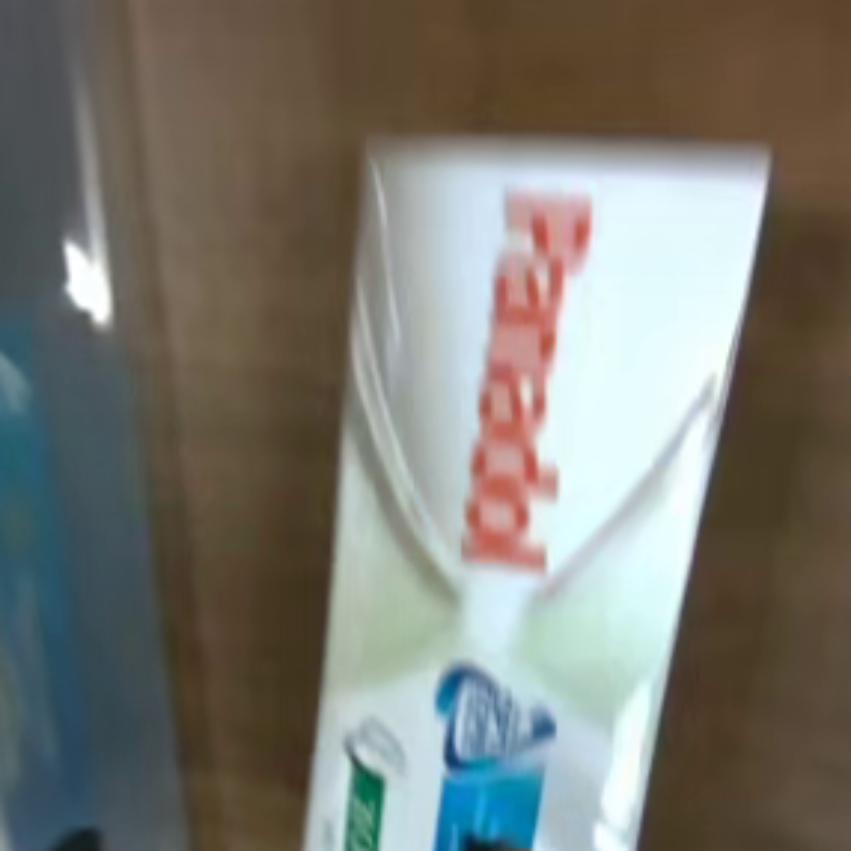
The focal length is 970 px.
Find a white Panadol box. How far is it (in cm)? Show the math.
Position in the image: (551, 257)
Edges: (337, 521), (690, 556)
Size in the image = √((690 − 337)² + (556 − 521)²) = 355 px
Actual size ≈ 4.8 cm
Distance from the camera = focal length × actual size ÷ size in the image = 970 × 4.8 ÷ 355 = 13.1 cm
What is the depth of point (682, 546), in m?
0.126
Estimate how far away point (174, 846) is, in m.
0.193
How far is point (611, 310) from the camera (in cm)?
12.1
